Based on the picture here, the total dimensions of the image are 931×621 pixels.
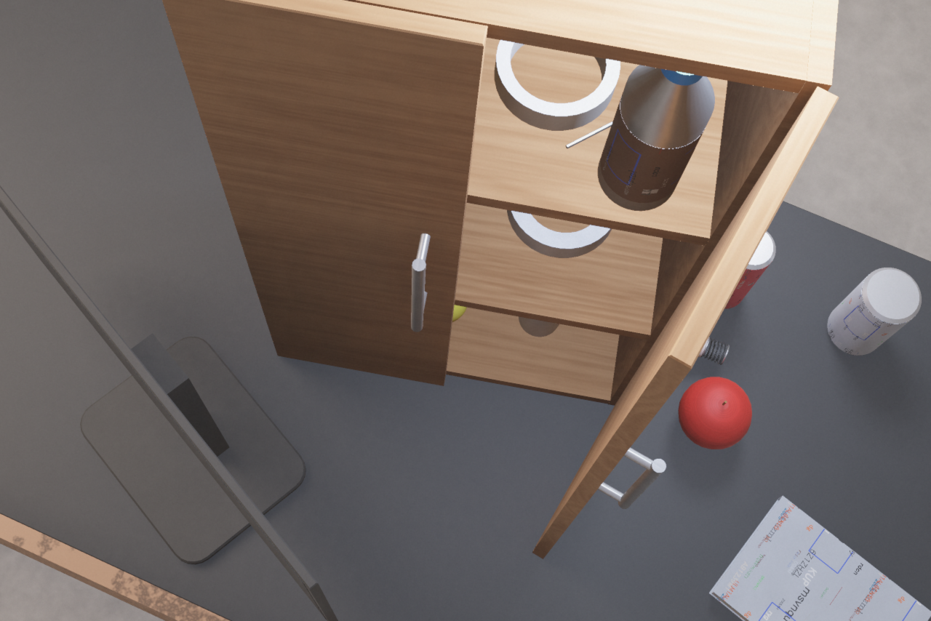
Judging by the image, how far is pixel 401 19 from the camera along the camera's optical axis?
27.56 inches

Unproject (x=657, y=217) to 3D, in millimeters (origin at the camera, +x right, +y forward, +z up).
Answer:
(149, 923, 72)

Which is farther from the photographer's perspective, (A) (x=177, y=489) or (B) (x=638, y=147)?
(A) (x=177, y=489)

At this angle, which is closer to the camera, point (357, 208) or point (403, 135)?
point (403, 135)

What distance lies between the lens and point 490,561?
1.307 metres

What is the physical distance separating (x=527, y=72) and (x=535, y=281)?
25.2 centimetres

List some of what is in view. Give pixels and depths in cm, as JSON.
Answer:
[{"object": "book", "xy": [808, 577], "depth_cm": 130.0}]

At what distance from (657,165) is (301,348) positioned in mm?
591

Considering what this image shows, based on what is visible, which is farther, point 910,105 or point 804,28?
point 910,105

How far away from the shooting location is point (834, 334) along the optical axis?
4.580 ft

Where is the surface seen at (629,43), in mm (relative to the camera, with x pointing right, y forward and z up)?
(96, 702, 157)

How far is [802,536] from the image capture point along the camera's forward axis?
1.315m

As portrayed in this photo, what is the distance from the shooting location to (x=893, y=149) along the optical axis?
7.775ft

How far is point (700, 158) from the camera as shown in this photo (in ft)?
3.093

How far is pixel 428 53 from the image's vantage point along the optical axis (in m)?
0.715

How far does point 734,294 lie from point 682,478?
0.218 meters

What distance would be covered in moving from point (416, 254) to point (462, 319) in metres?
0.378

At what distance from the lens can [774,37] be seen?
709 mm
